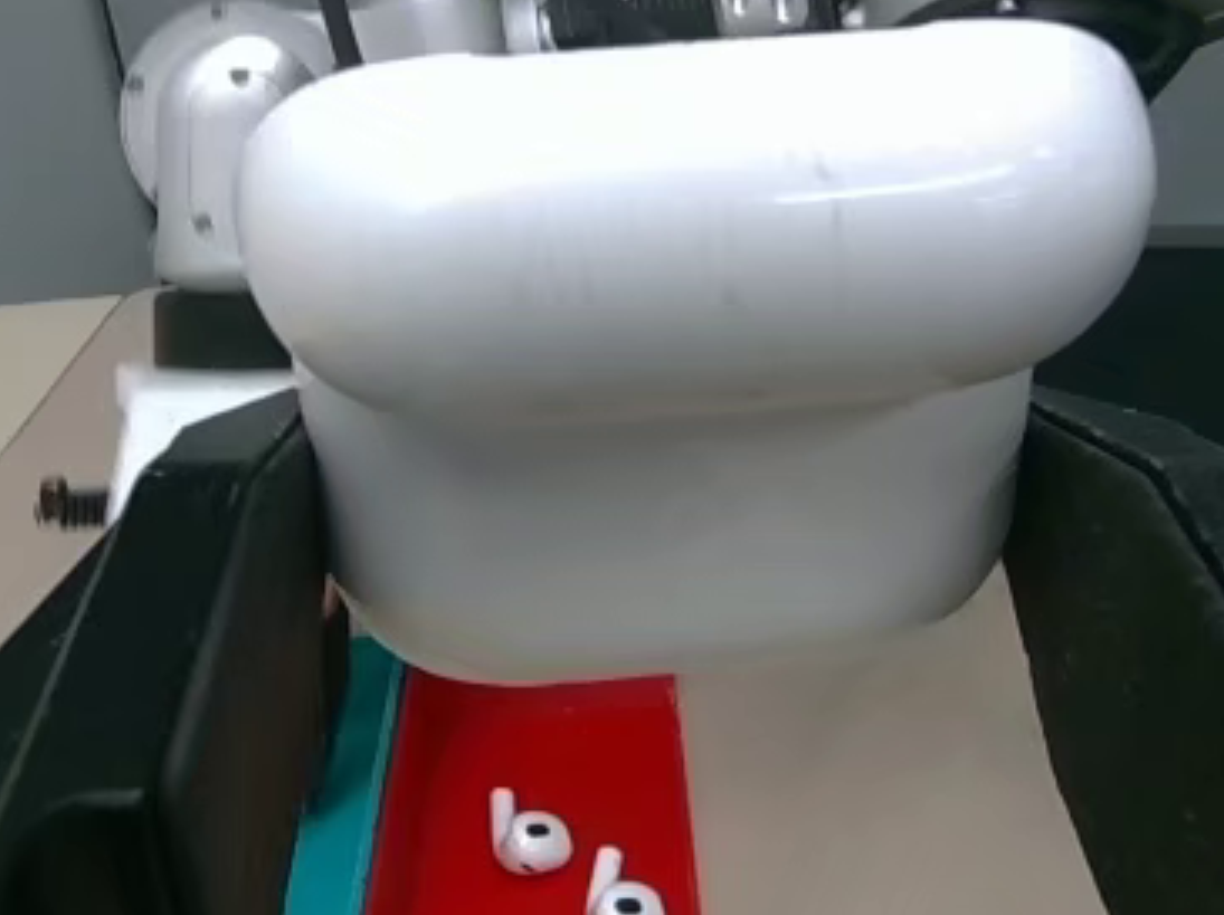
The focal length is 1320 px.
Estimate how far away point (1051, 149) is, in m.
0.072
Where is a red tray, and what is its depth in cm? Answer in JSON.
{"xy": [588, 752], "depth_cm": 33.7}
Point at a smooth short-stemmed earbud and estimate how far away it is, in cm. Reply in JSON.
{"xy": [528, 842], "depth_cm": 30.3}
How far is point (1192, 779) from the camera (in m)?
0.068
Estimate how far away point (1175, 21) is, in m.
0.280
